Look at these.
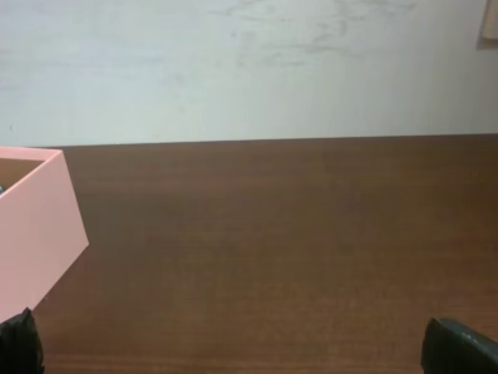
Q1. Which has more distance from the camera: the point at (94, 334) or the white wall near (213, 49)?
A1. the white wall near (213, 49)

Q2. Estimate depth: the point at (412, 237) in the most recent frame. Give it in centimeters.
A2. 40.3 cm

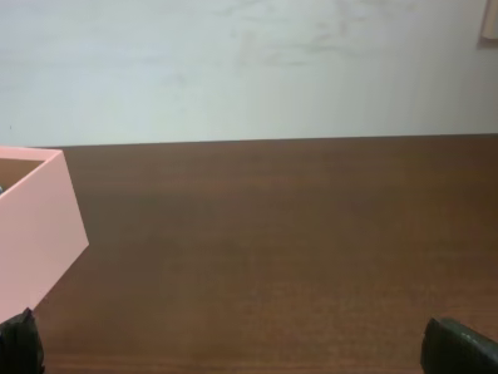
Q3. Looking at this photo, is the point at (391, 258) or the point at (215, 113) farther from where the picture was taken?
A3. the point at (215, 113)

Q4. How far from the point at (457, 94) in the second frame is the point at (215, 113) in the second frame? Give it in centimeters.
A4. 34.9 cm

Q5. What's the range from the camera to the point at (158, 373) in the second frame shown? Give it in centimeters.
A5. 27.4 cm

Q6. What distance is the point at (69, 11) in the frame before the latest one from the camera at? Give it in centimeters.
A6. 52.7 cm

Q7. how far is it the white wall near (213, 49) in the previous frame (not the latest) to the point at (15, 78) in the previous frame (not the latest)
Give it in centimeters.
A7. 28.9 cm

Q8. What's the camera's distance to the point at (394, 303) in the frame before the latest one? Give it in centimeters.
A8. 32.8 cm

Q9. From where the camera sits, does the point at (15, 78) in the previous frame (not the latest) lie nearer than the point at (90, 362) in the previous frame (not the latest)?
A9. nope

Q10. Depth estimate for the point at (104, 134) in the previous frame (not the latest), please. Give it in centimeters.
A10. 61.4 cm

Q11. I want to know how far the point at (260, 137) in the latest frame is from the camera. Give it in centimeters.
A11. 61.9 cm

